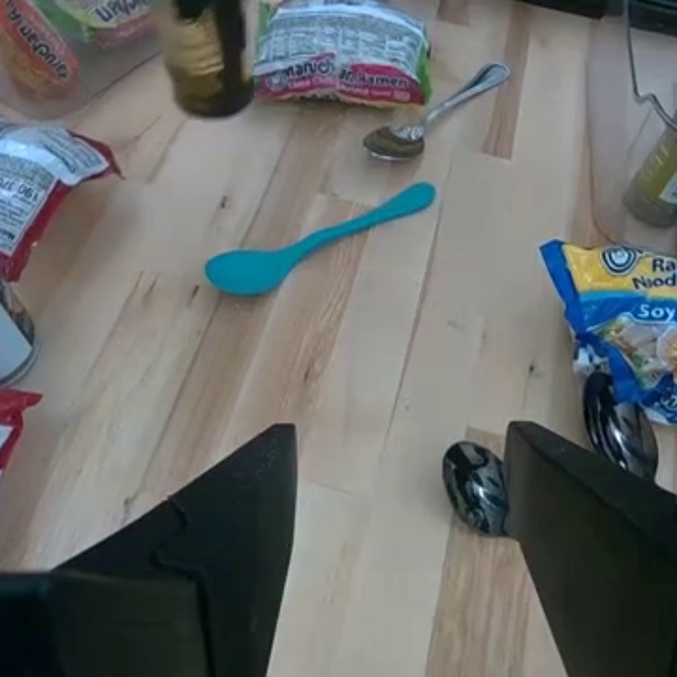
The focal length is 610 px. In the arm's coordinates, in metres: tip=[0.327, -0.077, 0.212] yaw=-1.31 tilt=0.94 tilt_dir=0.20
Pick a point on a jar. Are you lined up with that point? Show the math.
Jar: at (207, 53)
Spot straight below the gripper: (341, 636)
Error right in the image ≈ -0.081 m
Error up in the image ≈ 0.261 m
Image right, in the arm's axes = (cos(yaw), sin(yaw)) = (cos(-1.31), sin(-1.31)) = (0.258, -0.966)
Image up, in the arm's axes = (-sin(yaw), cos(yaw)) = (0.966, 0.258)
Move = error right × image right + error up × image up = -0.081 × (0.258, -0.966) + 0.261 × (0.966, 0.258) = (0.231, 0.146) m
New position = tip + move = (0.327, -0.077) + (0.231, 0.146) = (0.558, 0.069) m
Distance to move = √(0.231² + 0.146²) = 0.273 m
Lined up (within 0.02 m)? 0.273 ≥ 0.02, so no
